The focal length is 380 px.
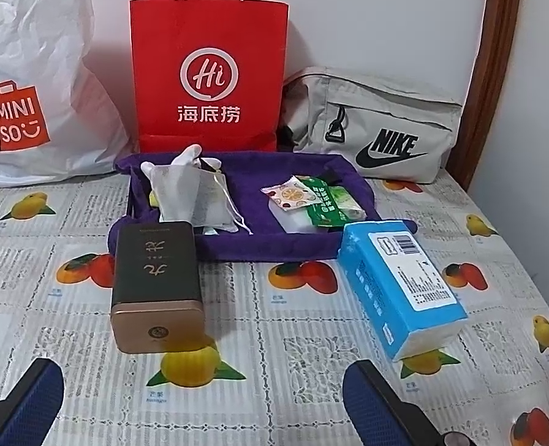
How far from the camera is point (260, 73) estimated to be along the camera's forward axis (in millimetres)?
542

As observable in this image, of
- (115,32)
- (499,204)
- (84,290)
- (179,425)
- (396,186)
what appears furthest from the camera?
(499,204)

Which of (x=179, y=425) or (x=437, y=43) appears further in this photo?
(x=437, y=43)

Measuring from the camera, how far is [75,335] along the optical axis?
0.319 m

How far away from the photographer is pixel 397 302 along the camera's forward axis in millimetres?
352

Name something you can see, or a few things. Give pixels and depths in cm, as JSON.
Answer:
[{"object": "grey Nike pouch", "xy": [375, 123], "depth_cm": 61.2}, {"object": "white cloth pouch", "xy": [177, 196], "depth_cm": 45.6}, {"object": "white Miniso bag", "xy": [32, 92], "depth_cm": 39.7}, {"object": "red paper bag", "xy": [210, 68], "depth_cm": 52.3}, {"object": "blue tissue pack", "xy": [400, 285], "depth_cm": 37.0}, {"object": "purple fabric tray", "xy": [253, 247], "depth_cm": 43.0}]

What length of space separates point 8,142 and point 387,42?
0.699 metres

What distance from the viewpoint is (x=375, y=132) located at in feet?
2.023

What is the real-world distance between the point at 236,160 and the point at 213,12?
233 mm

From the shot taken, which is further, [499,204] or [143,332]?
[499,204]

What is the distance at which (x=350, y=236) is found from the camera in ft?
1.409

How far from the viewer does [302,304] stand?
408 millimetres

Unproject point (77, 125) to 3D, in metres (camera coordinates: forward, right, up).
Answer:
(0.457, -0.264, 0.142)

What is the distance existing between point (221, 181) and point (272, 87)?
17.8cm

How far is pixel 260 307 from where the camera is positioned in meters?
0.395

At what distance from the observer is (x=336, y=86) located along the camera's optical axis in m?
0.594

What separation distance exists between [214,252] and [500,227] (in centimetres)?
68.3

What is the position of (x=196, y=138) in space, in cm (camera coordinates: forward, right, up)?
(58.6, -12.2, 13.6)
